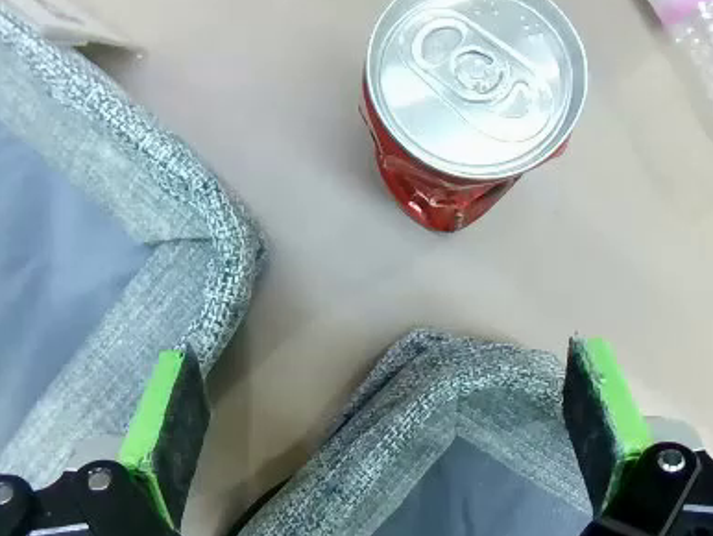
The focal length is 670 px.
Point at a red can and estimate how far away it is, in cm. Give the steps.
Location: (473, 87)
Endpoints: (396, 1), (528, 169)
Apparent size = √((528 − 396)² + (169 − 1)²) = 214 px
True size ≈ 5.1 cm
Distance from the camera = focal length × true size / apparent size = 670 × 5.1 / 214 = 16.0 cm
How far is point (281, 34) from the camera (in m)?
0.270
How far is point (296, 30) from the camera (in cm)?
27.1
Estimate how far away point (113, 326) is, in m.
0.234
